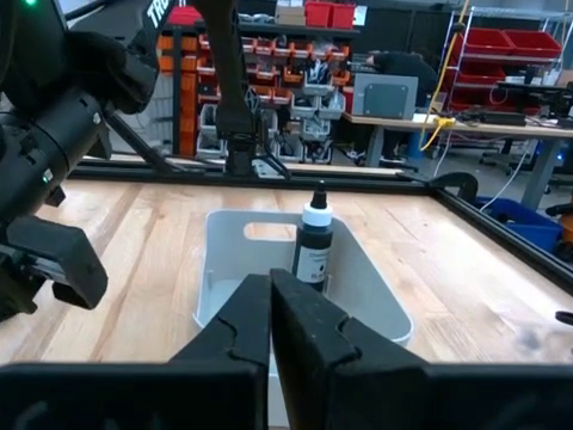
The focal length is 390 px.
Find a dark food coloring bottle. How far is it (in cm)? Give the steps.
Position in the image: (315, 226)
Edge pixels: (296, 233), (331, 238)
Apparent span = √((331 − 296)² + (238 − 233)²) = 35 px
Real span ≈ 3.4 cm
Distance = focal length × real span ÷ apparent span = 390 × 3.4 ÷ 35 = 37.9 cm
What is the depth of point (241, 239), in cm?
40.1
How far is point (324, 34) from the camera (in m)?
1.98
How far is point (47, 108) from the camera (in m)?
0.23
